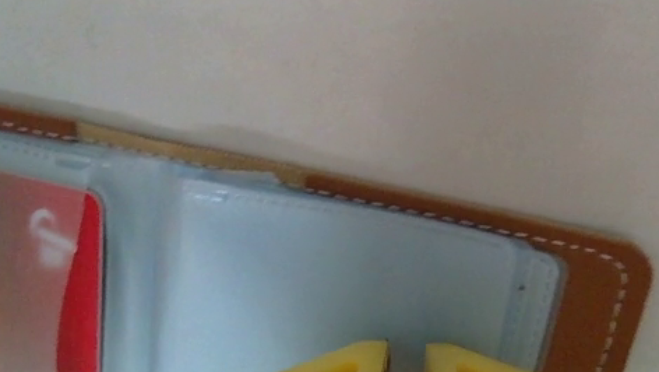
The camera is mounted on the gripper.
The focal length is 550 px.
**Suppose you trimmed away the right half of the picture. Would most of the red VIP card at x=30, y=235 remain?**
Yes

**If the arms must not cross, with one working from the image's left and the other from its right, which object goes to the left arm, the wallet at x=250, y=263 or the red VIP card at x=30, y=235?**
The red VIP card

